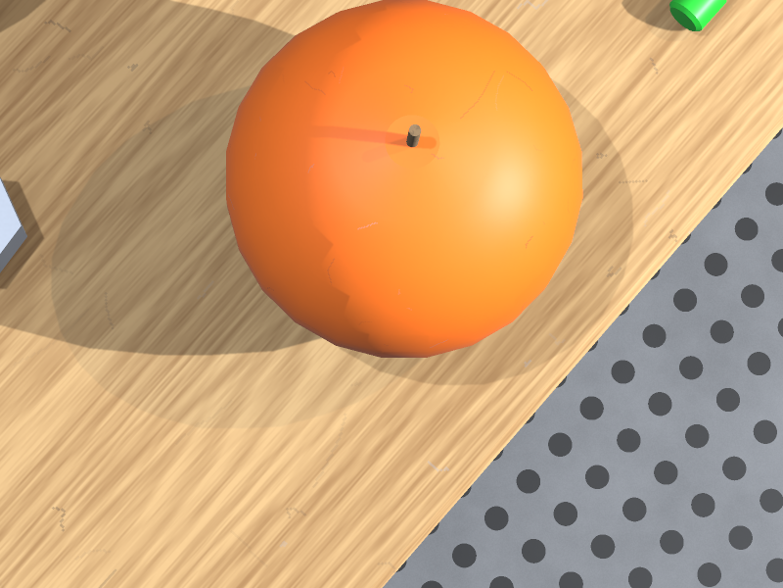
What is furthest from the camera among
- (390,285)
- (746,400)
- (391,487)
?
(746,400)

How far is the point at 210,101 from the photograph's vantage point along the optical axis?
56.0 cm

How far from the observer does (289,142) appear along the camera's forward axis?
49.1 cm

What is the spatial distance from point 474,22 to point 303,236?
6.1cm

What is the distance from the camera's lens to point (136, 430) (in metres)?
0.55

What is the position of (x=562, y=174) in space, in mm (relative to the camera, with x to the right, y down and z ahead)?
(36, -25, 501)

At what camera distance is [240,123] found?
0.51 meters

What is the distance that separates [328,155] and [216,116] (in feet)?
0.26

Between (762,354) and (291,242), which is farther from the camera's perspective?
(762,354)

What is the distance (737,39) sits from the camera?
22.37 inches

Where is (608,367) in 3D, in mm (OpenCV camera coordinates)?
(119, 40, 1282)

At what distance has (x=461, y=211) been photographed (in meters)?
0.49

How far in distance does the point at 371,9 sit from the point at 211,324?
0.09 metres

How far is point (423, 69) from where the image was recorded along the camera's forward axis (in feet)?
1.61

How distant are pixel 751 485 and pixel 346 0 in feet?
2.49

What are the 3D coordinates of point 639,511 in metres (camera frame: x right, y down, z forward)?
(0.134, 0.117, 1.270)

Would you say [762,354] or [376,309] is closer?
[376,309]

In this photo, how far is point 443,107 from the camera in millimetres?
488

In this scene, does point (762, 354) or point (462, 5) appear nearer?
point (462, 5)

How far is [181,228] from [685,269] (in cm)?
76.8

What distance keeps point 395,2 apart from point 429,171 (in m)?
0.05

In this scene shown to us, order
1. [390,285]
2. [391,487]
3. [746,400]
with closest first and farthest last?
[390,285] < [391,487] < [746,400]

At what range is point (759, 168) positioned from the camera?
130.4 centimetres
